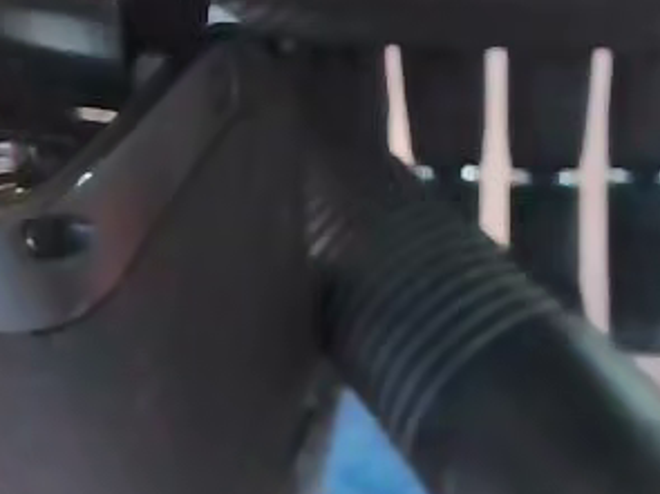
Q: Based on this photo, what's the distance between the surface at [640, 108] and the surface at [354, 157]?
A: approximately 2.1 in
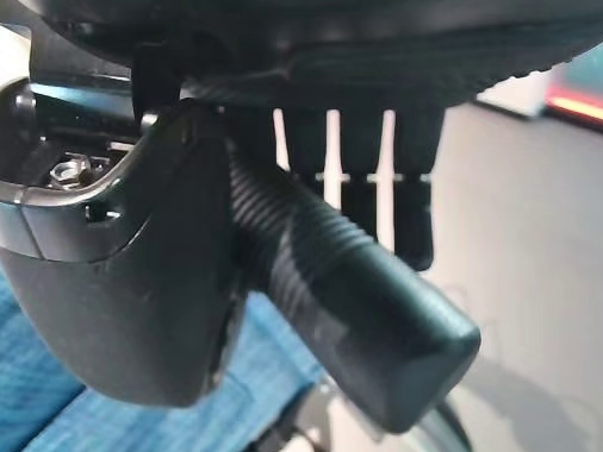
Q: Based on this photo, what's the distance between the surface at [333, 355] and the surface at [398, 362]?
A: approximately 0.5 in
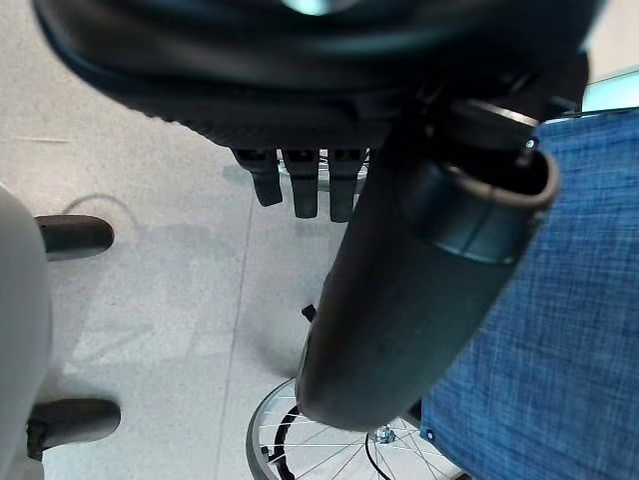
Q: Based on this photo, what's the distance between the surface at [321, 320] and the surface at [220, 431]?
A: approximately 30.3 in
